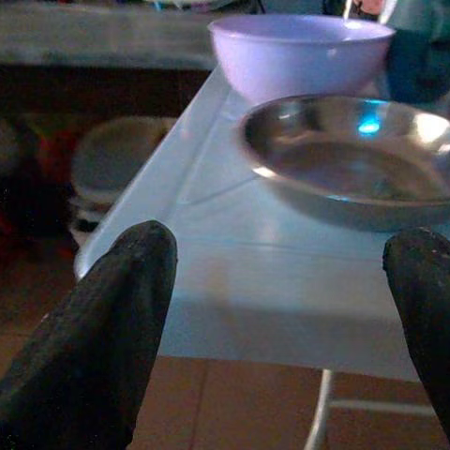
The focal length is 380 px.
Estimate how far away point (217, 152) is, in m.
0.250
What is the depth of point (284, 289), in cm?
14.8
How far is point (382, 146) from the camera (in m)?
0.244
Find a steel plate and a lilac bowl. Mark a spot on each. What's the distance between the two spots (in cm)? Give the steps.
Steel plate: pixel (368, 159), depth ~ 23.9 cm
Lilac bowl: pixel (298, 56), depth ~ 24.1 cm
Gap in the image plane ~ 8.0 cm
Depth gap = 24.1 - 23.9 = 0.2 cm
Distance = sqrt(gap in the image plane**2 + depth gap**2) = sqrt(8.0**2 + 0.2**2) = 8.0 cm
